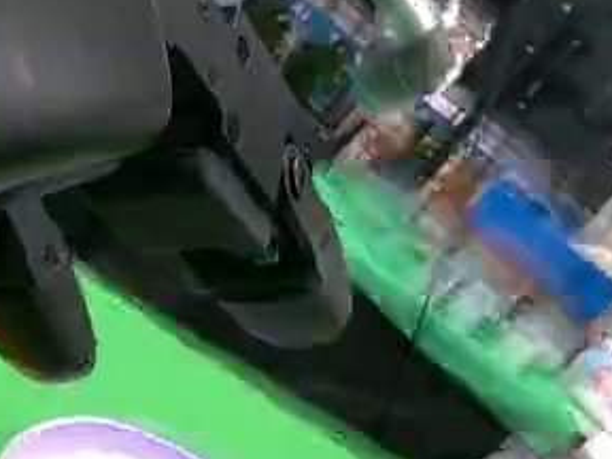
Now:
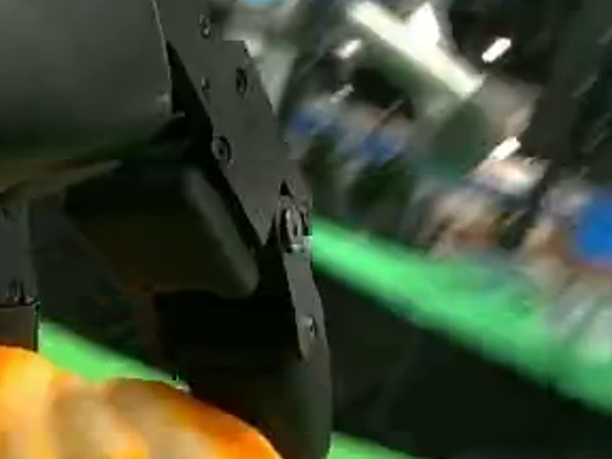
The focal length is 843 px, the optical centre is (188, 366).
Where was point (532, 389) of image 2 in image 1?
[393, 338]
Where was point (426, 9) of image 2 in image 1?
out of view
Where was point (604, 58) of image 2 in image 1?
[560, 22]
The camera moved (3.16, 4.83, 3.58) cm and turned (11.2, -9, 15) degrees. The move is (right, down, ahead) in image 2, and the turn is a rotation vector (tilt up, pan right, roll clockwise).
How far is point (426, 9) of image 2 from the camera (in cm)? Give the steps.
In image 1: out of view, so can't triangulate
Depth by eye ~ 162.2 cm
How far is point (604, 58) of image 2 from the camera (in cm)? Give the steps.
In image 1: (560, 22)
Lens distortion: too large to triangulate
Depth by eye ~ 226.0 cm
